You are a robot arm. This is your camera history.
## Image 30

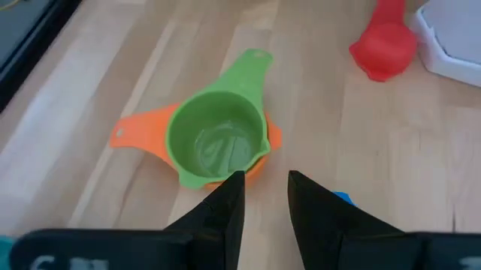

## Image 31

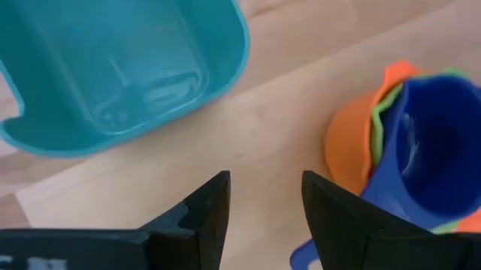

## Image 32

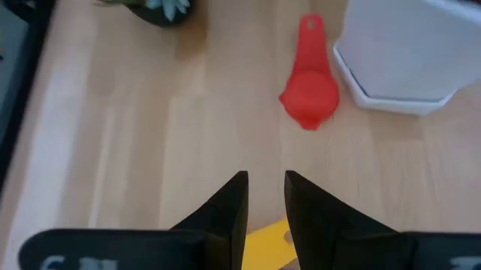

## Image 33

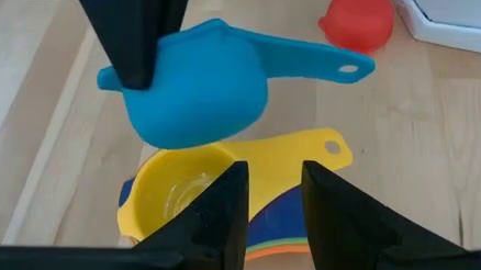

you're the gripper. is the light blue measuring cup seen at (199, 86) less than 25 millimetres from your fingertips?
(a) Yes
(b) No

(b) No

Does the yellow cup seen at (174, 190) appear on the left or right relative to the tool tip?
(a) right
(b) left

(b) left

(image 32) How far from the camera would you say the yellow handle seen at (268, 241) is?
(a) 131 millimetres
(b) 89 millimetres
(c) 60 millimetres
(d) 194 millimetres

(d) 194 millimetres

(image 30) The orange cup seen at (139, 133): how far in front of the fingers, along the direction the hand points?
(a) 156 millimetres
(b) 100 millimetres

(b) 100 millimetres

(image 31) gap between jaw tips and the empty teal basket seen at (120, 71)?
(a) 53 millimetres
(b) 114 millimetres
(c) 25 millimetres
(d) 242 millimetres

(b) 114 millimetres

